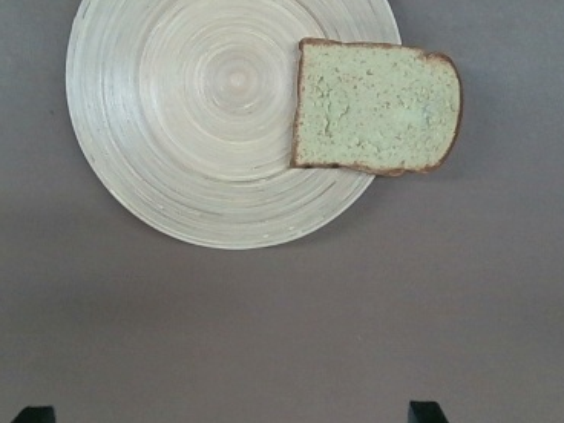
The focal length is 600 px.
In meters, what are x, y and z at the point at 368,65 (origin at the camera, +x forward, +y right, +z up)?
(0.502, 0.074, 0.125)

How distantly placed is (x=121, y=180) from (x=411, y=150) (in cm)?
26.3

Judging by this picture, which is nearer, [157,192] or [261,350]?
[157,192]

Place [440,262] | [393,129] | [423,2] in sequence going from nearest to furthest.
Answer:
1. [393,129]
2. [423,2]
3. [440,262]

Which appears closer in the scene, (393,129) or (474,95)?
(393,129)

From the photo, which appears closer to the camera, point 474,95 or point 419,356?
point 474,95

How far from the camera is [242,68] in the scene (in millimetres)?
544

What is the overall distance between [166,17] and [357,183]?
0.756 feet

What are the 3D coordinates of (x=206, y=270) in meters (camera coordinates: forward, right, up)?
(0.585, -0.075, -0.057)

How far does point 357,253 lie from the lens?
1.902 feet

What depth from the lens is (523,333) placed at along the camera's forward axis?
589 millimetres

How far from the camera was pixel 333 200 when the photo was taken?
0.55 m

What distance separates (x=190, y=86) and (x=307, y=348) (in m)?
0.28

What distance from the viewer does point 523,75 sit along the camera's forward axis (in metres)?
0.55

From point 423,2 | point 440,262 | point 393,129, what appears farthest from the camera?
point 440,262

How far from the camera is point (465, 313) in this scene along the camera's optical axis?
0.59 m

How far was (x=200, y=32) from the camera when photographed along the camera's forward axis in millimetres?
538

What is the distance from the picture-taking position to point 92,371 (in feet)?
1.98

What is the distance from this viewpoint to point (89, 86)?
0.53 m

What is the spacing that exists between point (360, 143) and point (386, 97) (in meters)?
0.04

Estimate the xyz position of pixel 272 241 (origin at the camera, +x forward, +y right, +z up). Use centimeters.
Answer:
(56.6, -1.0, -2.8)

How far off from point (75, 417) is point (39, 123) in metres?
0.30

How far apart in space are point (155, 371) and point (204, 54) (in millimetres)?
317
